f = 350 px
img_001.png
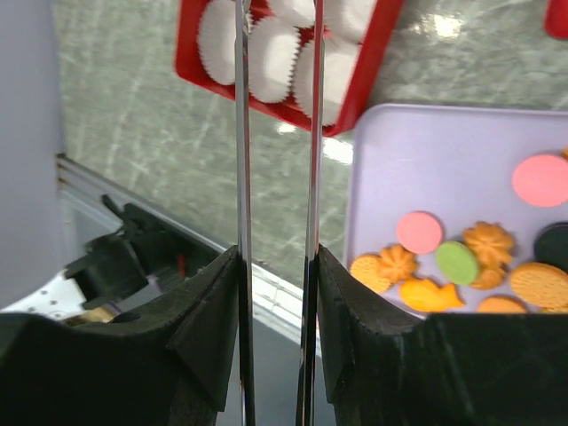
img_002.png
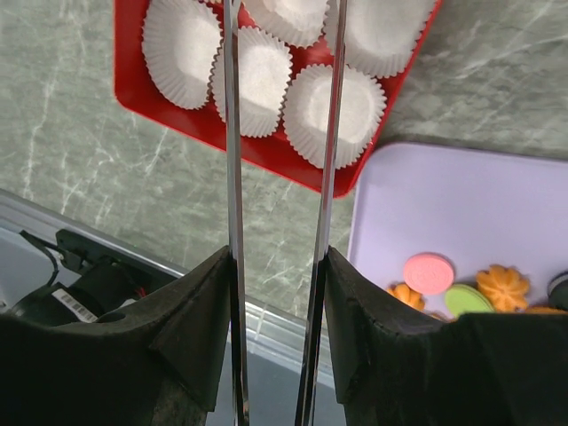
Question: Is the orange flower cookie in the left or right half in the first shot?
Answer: Right.

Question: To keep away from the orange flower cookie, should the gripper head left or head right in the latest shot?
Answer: Left.

